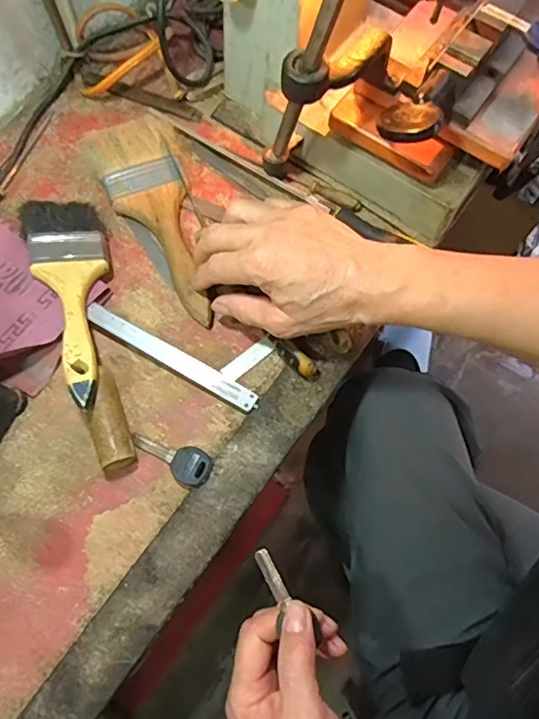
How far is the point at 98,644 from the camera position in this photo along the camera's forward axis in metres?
0.351

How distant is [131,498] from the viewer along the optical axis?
39.1 centimetres

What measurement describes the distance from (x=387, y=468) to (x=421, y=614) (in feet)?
0.381

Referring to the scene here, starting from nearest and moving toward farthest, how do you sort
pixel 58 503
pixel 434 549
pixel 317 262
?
pixel 317 262
pixel 58 503
pixel 434 549

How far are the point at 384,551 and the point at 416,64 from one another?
15.57 inches

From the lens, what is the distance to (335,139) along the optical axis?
0.446 m

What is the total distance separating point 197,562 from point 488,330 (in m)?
0.250

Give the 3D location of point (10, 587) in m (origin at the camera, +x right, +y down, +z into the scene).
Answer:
(-0.185, 0.162, 0.372)

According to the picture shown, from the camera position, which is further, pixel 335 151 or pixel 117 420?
pixel 335 151

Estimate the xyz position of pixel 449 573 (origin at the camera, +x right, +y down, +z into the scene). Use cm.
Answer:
(14.6, 17.4, 42.6)

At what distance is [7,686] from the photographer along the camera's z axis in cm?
35.2

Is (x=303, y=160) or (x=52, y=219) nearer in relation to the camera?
(x=52, y=219)

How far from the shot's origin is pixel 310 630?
1.065ft

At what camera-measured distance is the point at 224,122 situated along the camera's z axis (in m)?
0.517

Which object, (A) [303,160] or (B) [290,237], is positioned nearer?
(B) [290,237]

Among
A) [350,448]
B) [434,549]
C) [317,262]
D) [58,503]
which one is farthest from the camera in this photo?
[350,448]

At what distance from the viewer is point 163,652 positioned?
94.8cm

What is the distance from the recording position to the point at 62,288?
415mm

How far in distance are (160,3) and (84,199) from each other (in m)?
0.174

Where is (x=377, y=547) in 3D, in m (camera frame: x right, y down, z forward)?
(0.091, 0.159, 0.442)

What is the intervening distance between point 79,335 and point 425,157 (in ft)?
0.988

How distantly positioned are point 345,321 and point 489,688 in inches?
11.37

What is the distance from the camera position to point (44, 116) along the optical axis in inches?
20.65
